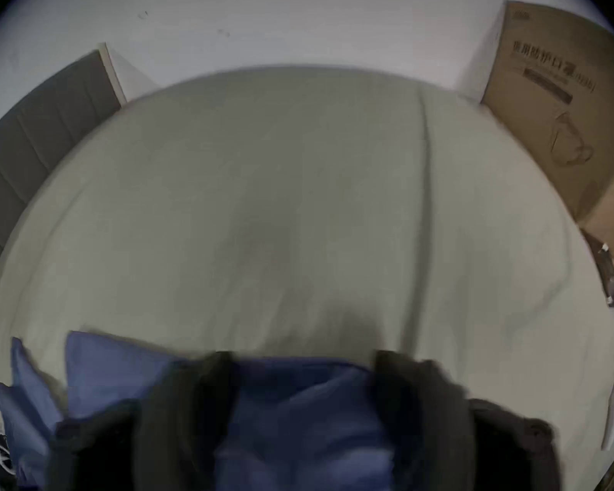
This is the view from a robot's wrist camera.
Which sits closer to the camera, the point at x=238, y=137 or the point at x=484, y=202, in this frame? Answer in a sentence. Answer: The point at x=484, y=202 is nearer.
how far apart the point at x=230, y=210 and the point at x=301, y=103
[centimeters] Tell me briefly. Answer: Looks like 25.1 cm.
Is the point at x=362, y=275 less than 30 cm away from where the picture was taken? Reply YES or NO. Answer: YES.
Please tell me the depth of the point at x=207, y=273 as seen from the camera. [centimeters] Answer in a sentence. Answer: It's about 14.3 cm away.
Distance from camera to the point at x=230, y=210: does it exceed 34 cm? Reply YES or NO. Answer: NO.
Tell me the distance from the viewpoint to the point at x=301, y=103. [centimeters] Tell me briefly. Answer: 31.2 cm, roughly.
